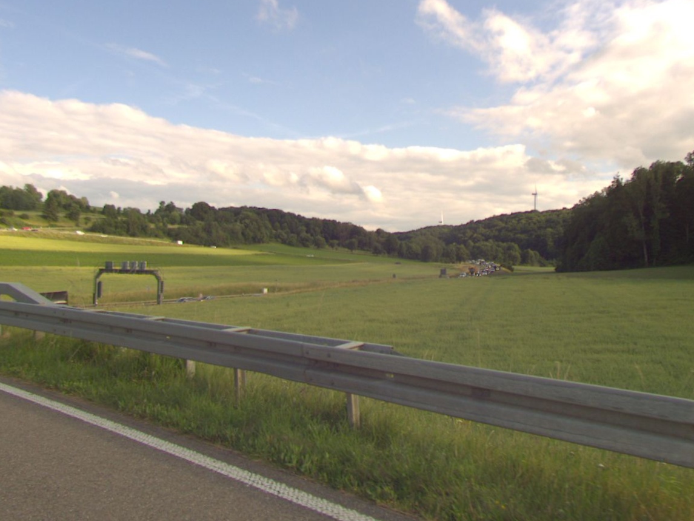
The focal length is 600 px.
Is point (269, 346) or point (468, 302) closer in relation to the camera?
point (269, 346)

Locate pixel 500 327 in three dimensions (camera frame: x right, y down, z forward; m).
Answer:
(13.71, 5.75, 53.92)

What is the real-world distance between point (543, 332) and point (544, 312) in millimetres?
16718

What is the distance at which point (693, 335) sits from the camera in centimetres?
4728

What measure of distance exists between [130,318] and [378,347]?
114ft

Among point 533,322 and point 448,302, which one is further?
point 448,302

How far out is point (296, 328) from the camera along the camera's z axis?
52.4 m

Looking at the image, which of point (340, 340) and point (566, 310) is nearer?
point (340, 340)

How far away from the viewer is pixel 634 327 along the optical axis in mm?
52120

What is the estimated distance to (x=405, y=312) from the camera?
6613 centimetres

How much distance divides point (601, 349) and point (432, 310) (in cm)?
2794

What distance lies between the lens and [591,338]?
1806 inches

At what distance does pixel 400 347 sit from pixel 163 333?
71.4ft

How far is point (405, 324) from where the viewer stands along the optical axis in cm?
5463

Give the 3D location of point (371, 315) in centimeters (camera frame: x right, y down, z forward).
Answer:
(247, 538, 6124)

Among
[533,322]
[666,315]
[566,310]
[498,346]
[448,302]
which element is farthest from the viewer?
[448,302]

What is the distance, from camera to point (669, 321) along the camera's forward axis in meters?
57.6

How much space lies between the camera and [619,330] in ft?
163

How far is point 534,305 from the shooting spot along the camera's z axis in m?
73.2

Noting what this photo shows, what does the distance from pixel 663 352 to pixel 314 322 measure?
28772 millimetres

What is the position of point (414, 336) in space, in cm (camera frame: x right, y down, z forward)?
(533, 586, 4794)

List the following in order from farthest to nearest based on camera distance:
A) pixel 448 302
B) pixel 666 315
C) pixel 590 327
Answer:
pixel 448 302 > pixel 666 315 > pixel 590 327

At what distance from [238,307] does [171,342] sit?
36.3 metres
